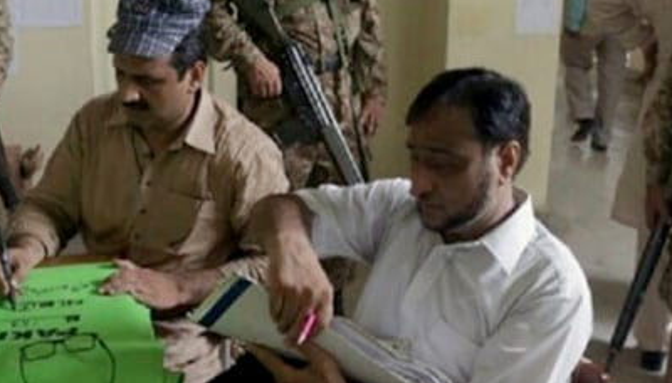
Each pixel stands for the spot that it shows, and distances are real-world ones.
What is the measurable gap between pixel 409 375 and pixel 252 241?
23.3 inches

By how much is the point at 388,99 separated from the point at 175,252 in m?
2.63

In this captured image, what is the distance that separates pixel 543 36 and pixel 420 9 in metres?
0.54

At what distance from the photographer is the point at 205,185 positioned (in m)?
1.78

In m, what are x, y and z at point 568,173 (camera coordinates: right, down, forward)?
(1.25, -0.10, 5.44)

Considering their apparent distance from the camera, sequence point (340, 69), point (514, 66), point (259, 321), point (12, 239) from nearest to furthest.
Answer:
point (259, 321), point (12, 239), point (340, 69), point (514, 66)

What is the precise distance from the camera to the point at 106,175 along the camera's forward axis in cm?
182

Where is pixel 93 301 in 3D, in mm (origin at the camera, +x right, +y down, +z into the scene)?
(-341, 155, 1387)

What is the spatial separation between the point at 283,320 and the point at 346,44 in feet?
6.54

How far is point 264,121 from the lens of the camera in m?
3.01

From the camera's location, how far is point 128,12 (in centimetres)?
171

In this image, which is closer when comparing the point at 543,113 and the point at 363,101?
the point at 363,101

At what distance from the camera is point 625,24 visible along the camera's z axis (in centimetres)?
311

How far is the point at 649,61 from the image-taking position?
10.2 ft

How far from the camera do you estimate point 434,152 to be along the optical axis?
137cm

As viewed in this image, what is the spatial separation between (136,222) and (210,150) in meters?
0.19

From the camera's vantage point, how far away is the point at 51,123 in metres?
3.88

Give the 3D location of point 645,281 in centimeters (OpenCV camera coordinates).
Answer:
(78, 22, 255)

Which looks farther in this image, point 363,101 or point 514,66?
point 514,66

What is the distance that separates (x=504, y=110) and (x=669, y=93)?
107cm

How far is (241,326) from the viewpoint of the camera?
4.14 ft

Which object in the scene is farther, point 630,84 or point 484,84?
point 630,84

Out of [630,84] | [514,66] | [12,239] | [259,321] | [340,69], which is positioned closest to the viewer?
[259,321]
